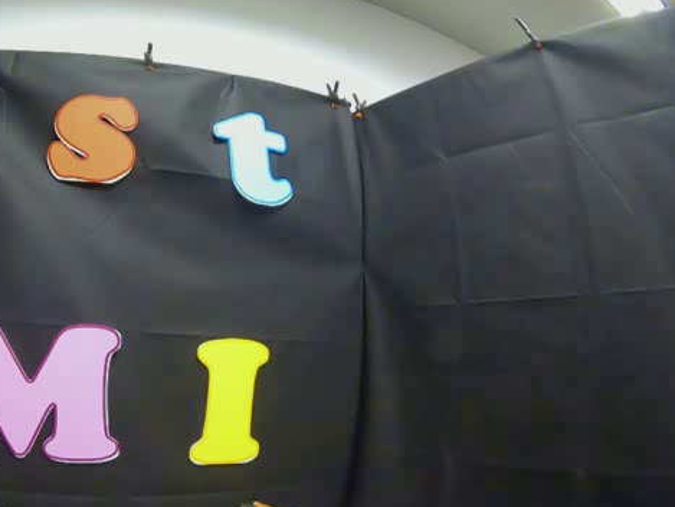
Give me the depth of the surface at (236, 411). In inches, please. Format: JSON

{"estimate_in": 37.3}

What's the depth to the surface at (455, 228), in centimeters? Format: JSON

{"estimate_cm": 114.8}

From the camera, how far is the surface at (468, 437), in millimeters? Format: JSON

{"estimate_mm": 930}

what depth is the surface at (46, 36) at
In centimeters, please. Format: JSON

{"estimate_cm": 108.0}

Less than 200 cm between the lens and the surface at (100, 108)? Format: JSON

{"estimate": true}

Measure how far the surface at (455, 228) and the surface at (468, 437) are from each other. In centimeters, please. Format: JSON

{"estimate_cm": 54.1}

